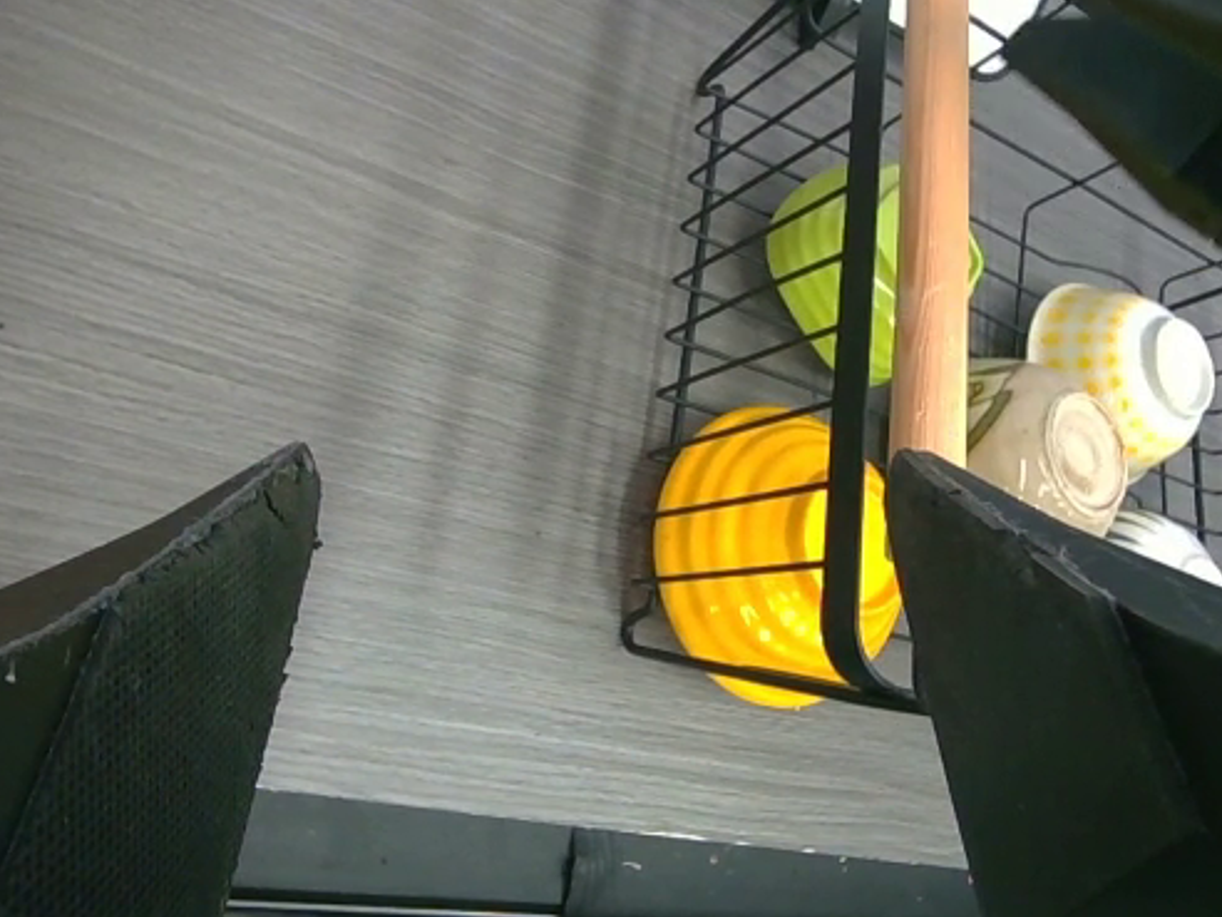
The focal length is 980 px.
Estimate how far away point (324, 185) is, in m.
0.38
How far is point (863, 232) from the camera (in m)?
0.29
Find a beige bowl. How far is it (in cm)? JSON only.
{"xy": [1041, 441], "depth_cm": 43.3}
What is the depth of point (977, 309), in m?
0.56
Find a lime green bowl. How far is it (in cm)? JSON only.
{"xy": [805, 242], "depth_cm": 44.6}
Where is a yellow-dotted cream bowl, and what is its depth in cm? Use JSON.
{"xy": [1141, 359], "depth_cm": 51.2}
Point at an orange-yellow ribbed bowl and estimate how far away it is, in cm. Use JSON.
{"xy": [738, 620], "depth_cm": 35.9}
